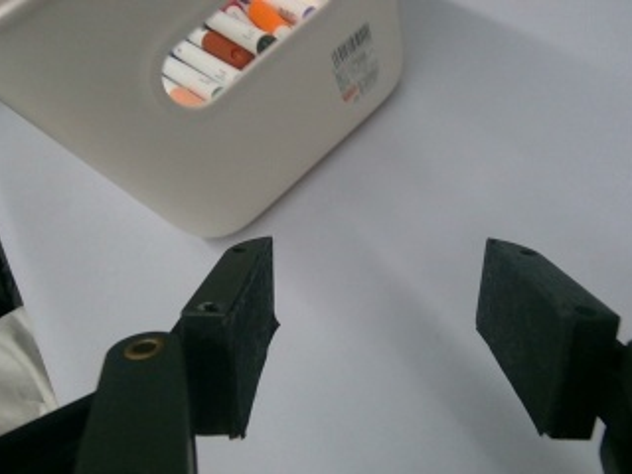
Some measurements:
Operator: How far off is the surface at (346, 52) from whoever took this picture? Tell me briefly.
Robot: Somewhere near 200 mm.
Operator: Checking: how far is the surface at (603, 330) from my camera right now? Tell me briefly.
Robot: Around 66 mm.
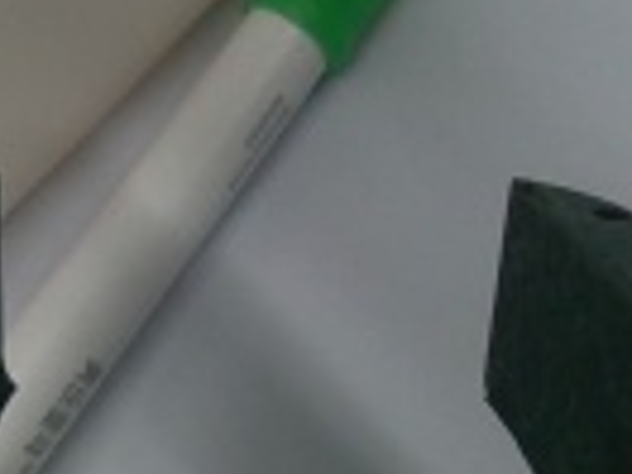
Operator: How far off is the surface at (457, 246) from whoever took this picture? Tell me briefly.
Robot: Somewhere near 151 mm.
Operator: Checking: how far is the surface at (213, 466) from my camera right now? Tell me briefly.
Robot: Around 144 mm.
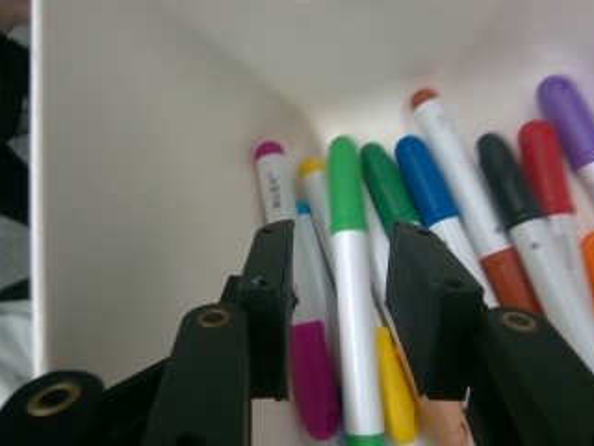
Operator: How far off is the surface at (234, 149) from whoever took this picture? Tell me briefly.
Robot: Somewhere near 162 mm.
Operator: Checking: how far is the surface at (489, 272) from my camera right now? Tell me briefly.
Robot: Around 168 mm.
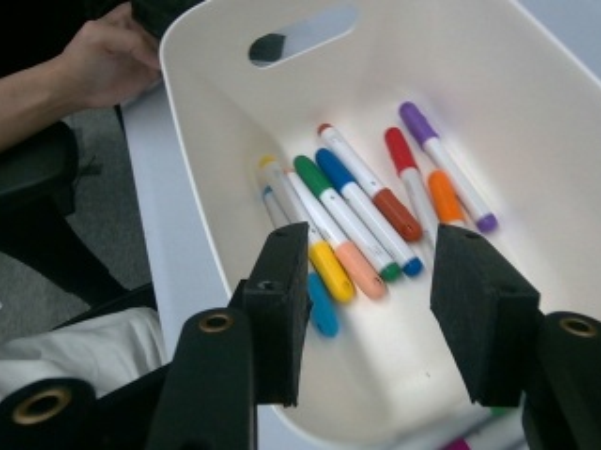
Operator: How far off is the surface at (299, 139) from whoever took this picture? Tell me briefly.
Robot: Somewhere near 359 mm.
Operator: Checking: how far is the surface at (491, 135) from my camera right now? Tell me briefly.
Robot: Around 280 mm.
